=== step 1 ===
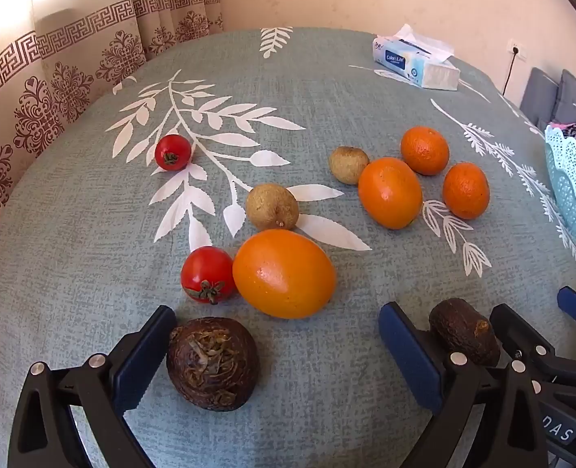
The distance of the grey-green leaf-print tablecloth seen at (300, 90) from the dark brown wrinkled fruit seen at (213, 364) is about 0.26 m.
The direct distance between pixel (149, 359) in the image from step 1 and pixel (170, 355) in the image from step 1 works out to 0.01 m.
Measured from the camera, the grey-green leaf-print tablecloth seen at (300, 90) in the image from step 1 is 0.24 m away.
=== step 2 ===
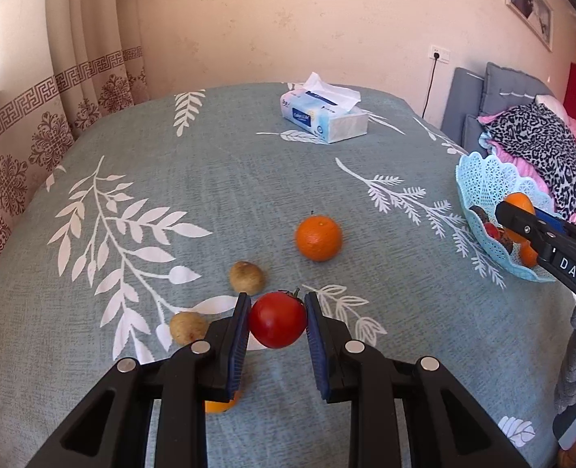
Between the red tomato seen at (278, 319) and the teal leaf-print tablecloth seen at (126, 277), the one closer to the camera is the red tomato.
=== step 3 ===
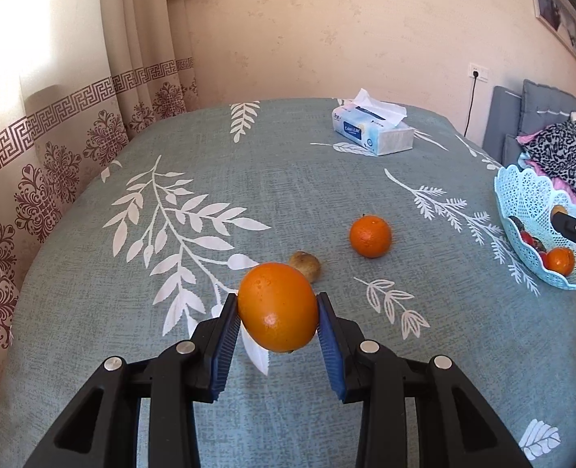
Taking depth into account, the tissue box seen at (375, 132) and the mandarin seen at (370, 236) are 0.21 m apart.
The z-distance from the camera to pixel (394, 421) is 0.04 m.
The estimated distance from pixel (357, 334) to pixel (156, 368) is 0.07 m.
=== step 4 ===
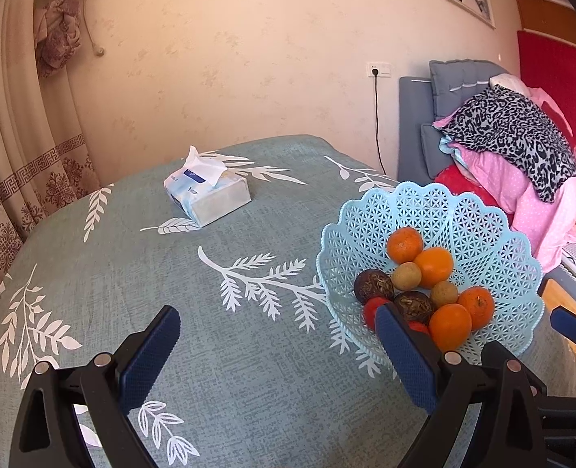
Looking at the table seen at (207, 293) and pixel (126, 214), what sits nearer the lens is the table seen at (207, 293).
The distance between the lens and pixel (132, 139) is 0.89 m.
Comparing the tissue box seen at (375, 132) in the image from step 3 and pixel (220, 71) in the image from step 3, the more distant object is pixel (220, 71) in the image from step 3.
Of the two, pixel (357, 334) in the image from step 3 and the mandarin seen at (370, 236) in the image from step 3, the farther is the mandarin seen at (370, 236) in the image from step 3.
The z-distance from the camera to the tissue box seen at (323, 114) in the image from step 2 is 0.33 m.
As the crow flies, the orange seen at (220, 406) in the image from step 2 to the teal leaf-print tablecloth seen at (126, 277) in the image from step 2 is 0.15 m.
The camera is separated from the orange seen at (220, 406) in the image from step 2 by 0.12 m.
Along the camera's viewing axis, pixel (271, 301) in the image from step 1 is 0.09 m out.
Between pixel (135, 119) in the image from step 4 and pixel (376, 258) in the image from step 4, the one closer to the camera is pixel (376, 258) in the image from step 4.
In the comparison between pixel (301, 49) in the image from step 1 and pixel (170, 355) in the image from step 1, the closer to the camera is pixel (170, 355) in the image from step 1.
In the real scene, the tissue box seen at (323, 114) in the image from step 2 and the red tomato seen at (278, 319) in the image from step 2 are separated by 0.31 m, point to point.
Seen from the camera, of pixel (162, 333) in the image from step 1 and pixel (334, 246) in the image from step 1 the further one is pixel (334, 246) in the image from step 1.
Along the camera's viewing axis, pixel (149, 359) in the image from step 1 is 0.08 m out.
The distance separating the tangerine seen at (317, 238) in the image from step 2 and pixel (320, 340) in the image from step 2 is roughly 0.12 m.
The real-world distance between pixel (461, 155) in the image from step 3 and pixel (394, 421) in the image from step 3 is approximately 0.50 m.
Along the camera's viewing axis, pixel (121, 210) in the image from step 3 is 0.27 m out.
